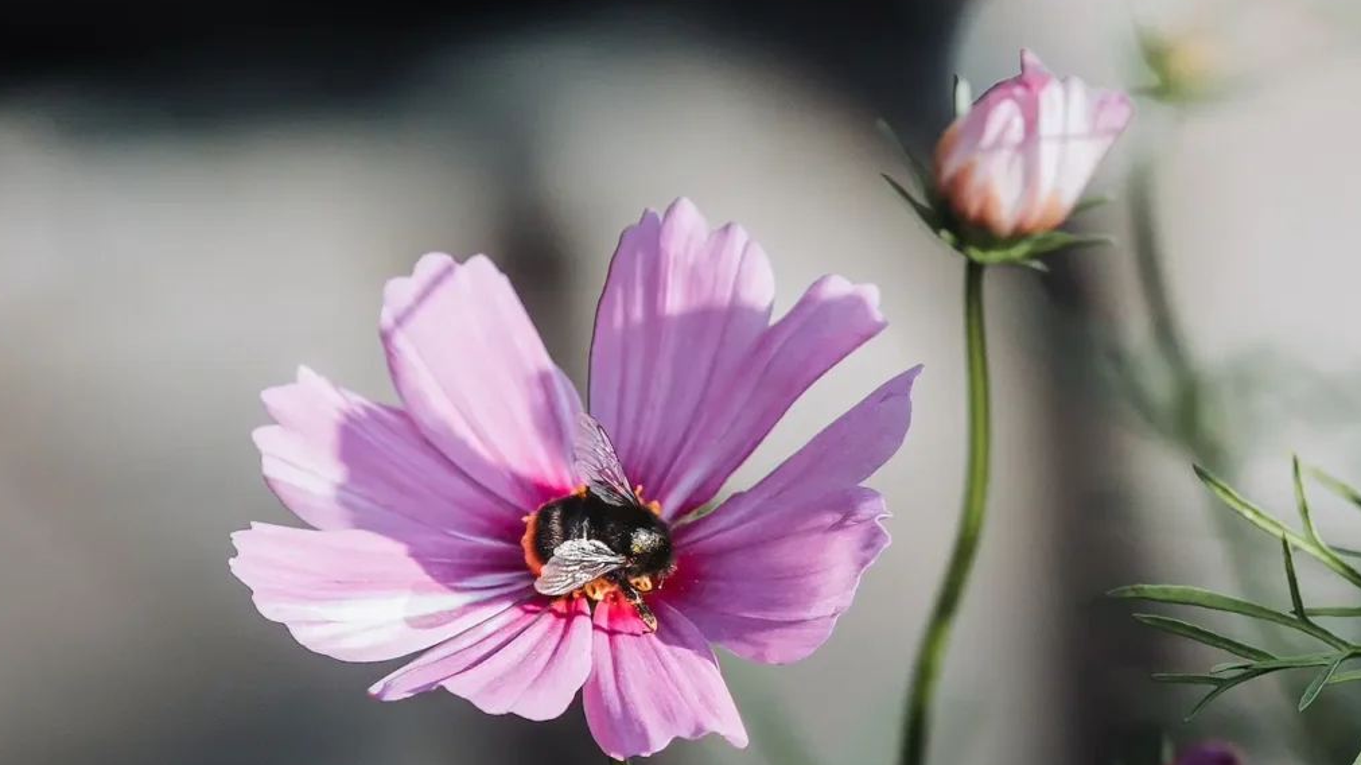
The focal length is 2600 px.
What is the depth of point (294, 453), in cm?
24.5
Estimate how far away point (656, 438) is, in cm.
25.8
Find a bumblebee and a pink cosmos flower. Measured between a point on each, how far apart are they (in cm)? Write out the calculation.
Bumblebee: pixel (599, 534), depth ≈ 26.1 cm
Pink cosmos flower: pixel (580, 493), depth ≈ 26.6 cm
Difference in the image plane ≈ 0.5 cm
Depth difference = 26.6 - 26.1 = 0.5 cm
Straight-line distance = √(difference in the image plane² + depth difference²) = √(0.5² + 0.5²) = 0.7 cm
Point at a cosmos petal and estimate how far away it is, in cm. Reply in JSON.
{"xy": [707, 354], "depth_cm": 25.4}
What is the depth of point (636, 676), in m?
0.240
